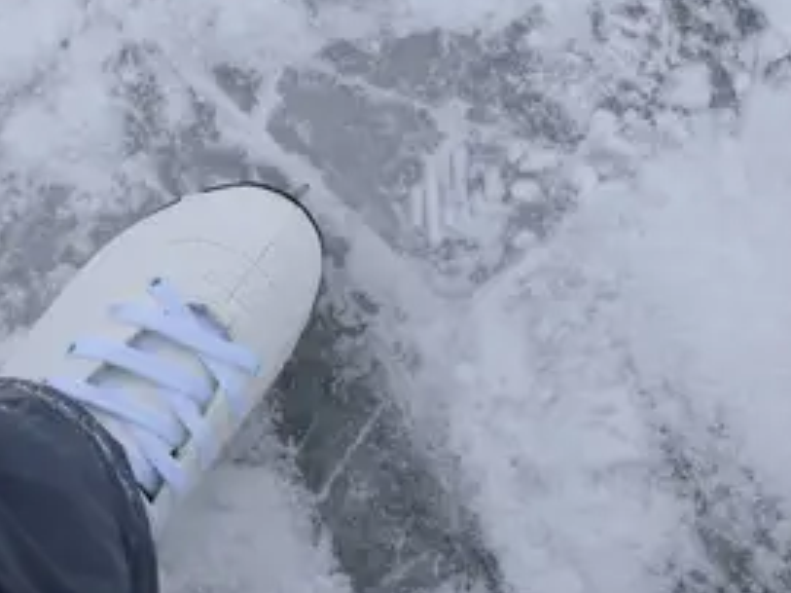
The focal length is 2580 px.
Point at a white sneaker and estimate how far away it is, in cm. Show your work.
Pixel: (182, 328)
Opposite edges: (103, 422), (290, 197)
Size in the image = √((290 − 103)² + (422 − 197)²) = 293 px
Physical size ≈ 13.5 cm
Depth = focal length × physical size / size in the image = 2580 × 13.5 / 293 = 118.9 cm
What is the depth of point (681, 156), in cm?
117.4
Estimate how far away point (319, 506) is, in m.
1.198
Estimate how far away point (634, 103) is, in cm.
118.3
